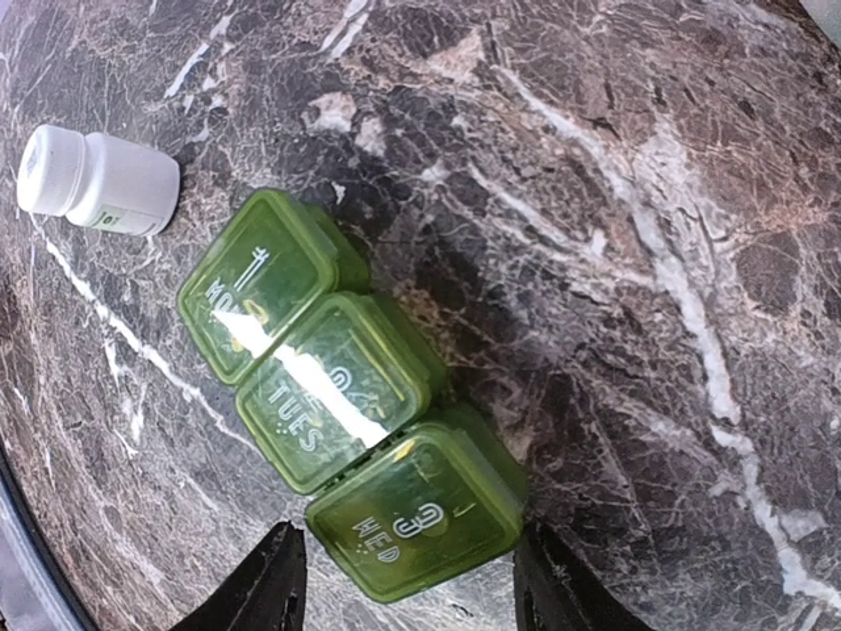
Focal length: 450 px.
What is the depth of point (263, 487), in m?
0.13
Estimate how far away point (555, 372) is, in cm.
9.2
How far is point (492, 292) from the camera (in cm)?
9.6
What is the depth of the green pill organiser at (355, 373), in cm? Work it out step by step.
Physical span ≈ 2.8 cm
Opposite edges: (291, 330), (380, 442)
Apparent span = √((380 - 291)² + (442 - 330)²) = 143 px
Distance = focal length · physical span / apparent span = 450 · 2.8 / 143 = 8.8 cm
